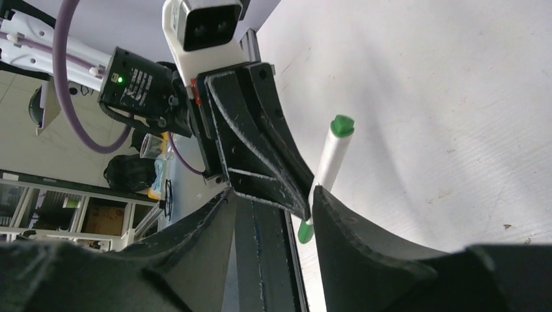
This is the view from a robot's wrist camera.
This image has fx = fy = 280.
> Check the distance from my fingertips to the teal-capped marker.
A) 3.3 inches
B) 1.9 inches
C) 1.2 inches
B
